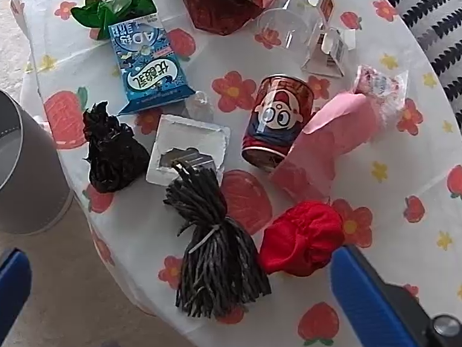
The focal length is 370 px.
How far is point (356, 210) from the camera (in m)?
0.394
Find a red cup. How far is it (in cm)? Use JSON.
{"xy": [277, 121], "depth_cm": 36.2}
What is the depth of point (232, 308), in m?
0.355
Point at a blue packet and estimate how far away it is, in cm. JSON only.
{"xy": [148, 69], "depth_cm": 40.7}
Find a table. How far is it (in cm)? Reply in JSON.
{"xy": [427, 93], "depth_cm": 44.6}
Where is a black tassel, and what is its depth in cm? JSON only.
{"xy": [214, 254], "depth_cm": 34.6}
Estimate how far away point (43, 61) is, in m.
0.459
